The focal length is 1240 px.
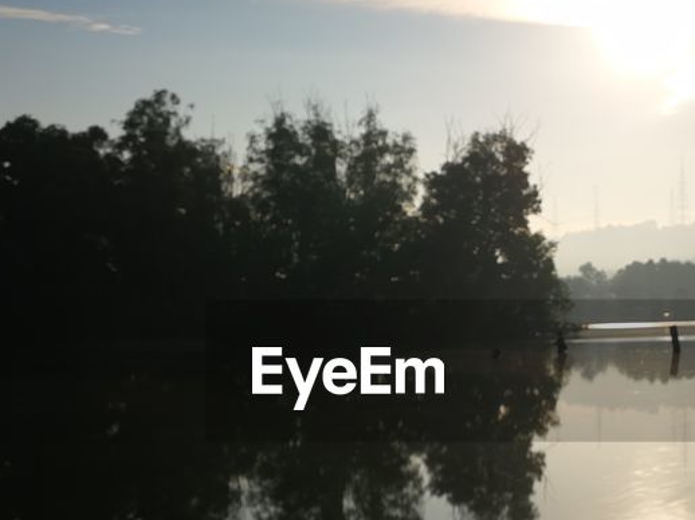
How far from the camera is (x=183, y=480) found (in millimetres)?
21163

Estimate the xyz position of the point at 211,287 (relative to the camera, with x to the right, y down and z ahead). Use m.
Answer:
(-8.68, 1.85, 80.94)

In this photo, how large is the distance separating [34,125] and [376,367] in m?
26.6

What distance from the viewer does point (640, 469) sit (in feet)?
67.1

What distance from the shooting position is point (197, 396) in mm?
40800

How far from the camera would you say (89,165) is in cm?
7409

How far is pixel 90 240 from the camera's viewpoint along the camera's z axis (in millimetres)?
73122

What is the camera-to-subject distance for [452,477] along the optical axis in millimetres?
20571

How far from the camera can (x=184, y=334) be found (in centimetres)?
7931

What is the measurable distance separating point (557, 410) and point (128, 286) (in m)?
47.7

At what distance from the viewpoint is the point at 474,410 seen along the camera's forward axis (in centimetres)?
3356

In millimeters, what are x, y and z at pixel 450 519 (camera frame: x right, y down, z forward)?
(1410, 3582, 16815)

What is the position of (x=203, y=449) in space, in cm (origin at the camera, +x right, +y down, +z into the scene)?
(-295, 391, 2558)

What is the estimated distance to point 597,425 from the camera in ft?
93.4
